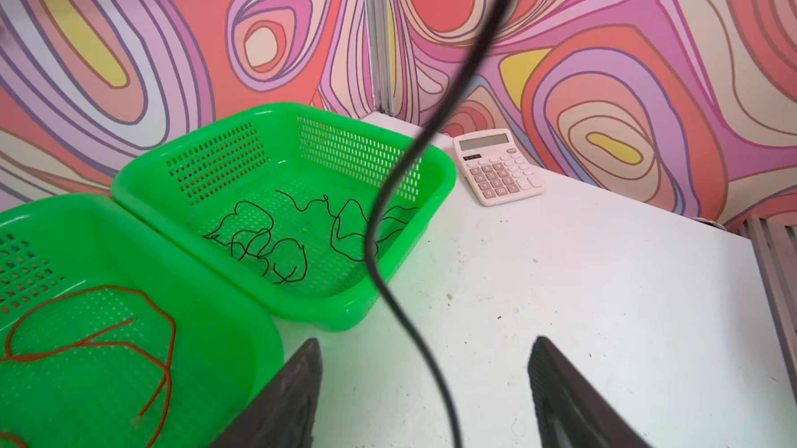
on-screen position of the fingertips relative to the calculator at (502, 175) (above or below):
Below.
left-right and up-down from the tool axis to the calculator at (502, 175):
Right: 13 centimetres, down: 13 centimetres.
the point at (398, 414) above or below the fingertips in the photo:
Below.
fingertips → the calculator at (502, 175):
43 centimetres.
